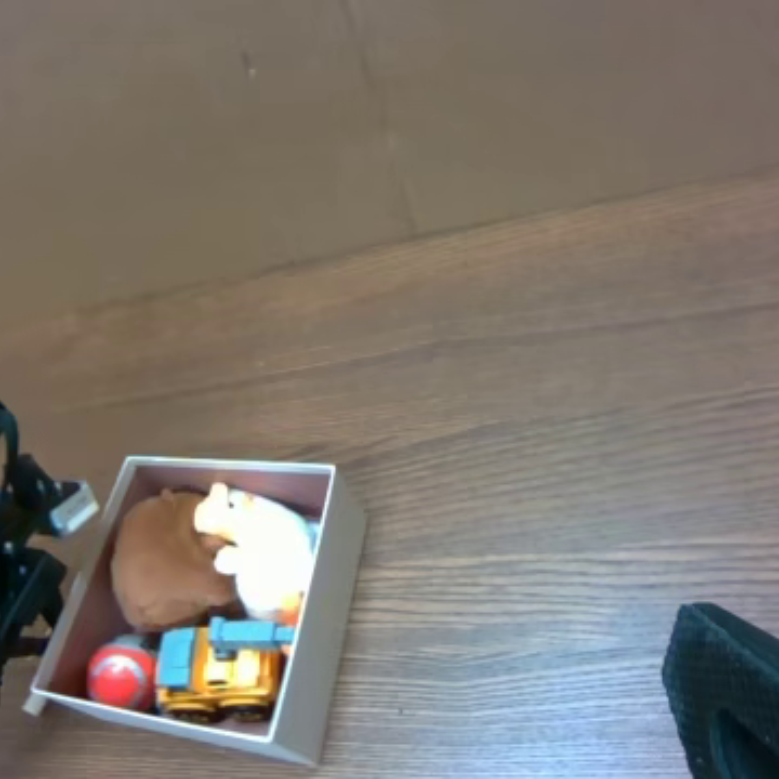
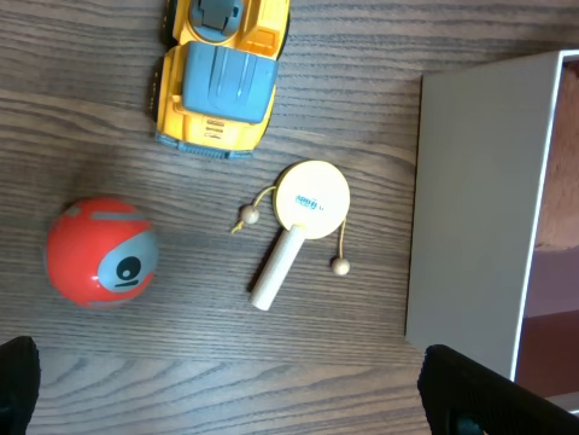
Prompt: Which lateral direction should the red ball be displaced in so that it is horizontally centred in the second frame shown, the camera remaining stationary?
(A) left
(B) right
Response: (B) right

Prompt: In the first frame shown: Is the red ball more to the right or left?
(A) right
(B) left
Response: (B) left

